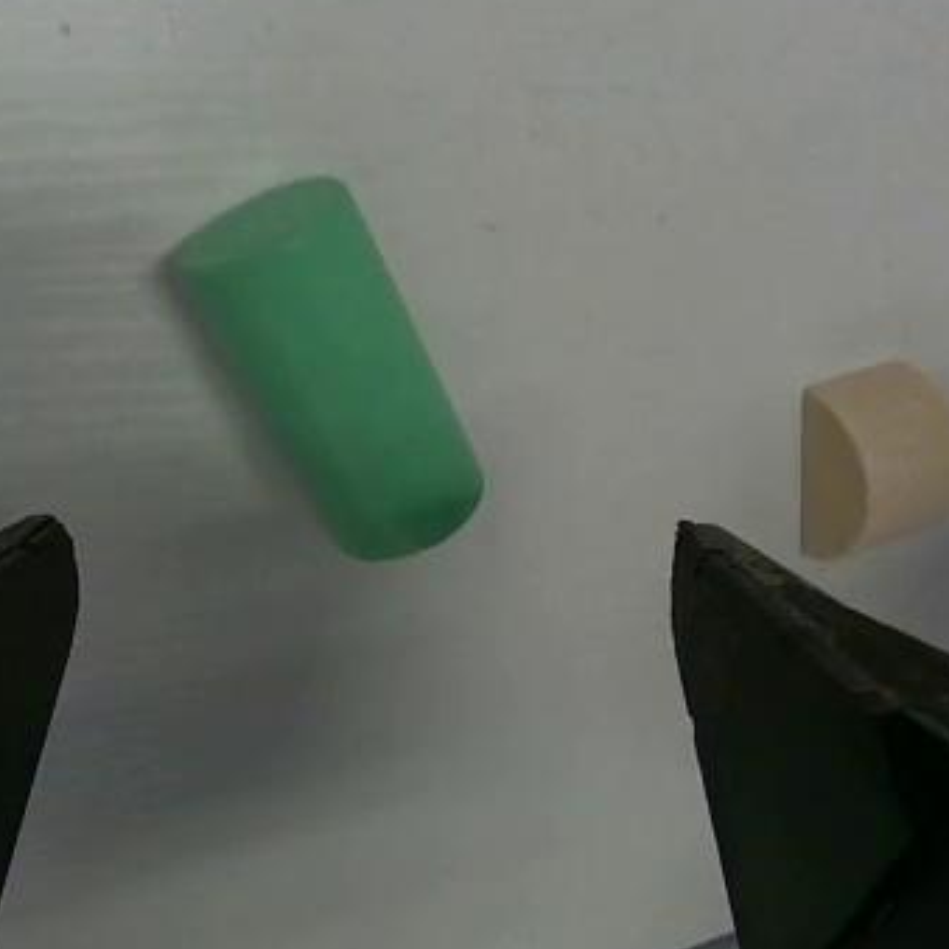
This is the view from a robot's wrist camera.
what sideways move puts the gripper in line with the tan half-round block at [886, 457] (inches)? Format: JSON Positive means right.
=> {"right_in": 4.3}
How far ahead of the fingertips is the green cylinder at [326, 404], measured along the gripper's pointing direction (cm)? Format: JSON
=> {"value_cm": 3.1}
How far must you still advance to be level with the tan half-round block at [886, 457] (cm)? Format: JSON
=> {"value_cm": 6.6}
